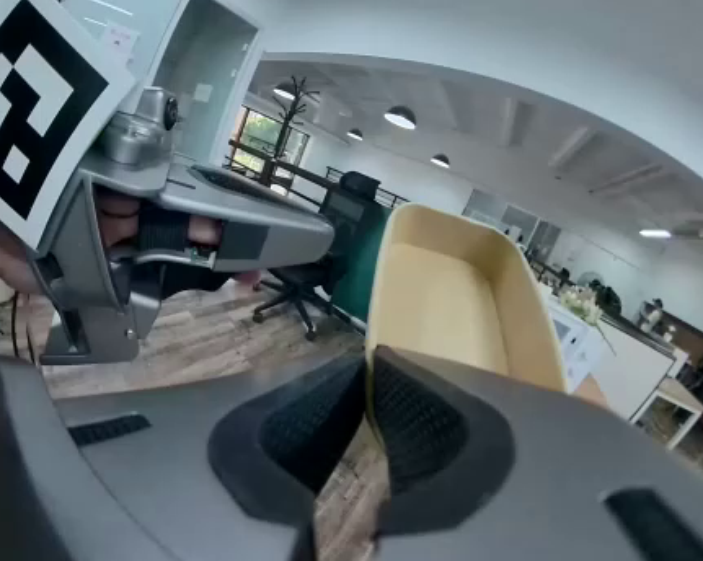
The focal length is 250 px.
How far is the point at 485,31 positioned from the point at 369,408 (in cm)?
228.2

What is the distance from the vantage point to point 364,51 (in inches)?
61.03

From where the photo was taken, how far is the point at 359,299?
196.9 cm

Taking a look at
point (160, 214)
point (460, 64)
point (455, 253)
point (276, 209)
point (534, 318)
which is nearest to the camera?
point (160, 214)

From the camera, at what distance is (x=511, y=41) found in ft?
3.275

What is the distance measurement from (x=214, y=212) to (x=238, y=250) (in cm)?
2.2

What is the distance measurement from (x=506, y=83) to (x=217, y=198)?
1.985m

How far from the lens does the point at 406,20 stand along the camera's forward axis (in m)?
1.302

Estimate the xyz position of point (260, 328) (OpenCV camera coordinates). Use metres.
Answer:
(-0.606, 0.331, 1.621)

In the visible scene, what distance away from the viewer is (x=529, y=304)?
0.489 feet

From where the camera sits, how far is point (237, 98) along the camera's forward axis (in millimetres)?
2209

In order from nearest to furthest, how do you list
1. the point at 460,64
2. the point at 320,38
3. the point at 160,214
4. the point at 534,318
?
the point at 160,214 → the point at 534,318 → the point at 460,64 → the point at 320,38

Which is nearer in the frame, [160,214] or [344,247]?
[160,214]

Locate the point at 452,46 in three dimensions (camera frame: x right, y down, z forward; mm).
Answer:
(746, -1710, 1211)

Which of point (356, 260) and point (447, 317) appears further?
point (356, 260)

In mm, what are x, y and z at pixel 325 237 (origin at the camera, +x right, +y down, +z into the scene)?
(-16, -26, 146)

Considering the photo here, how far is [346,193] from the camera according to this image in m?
1.783

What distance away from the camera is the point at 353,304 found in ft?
6.572

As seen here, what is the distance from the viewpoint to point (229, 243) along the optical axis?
0.345 feet

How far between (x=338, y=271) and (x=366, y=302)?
0.371 m

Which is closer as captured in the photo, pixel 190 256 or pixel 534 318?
pixel 190 256

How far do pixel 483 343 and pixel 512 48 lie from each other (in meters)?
2.104

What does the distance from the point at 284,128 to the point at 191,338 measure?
1753 mm
